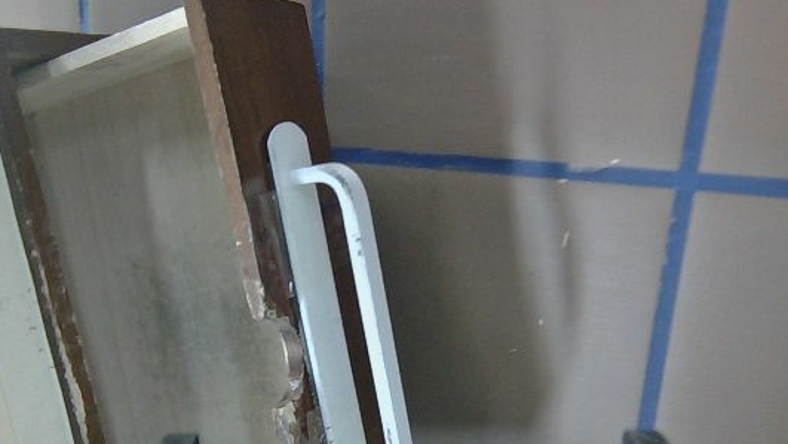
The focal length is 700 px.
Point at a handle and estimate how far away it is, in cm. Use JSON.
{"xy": [290, 153], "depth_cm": 30.8}
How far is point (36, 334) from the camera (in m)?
0.335
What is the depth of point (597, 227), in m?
0.394
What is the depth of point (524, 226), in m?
0.416
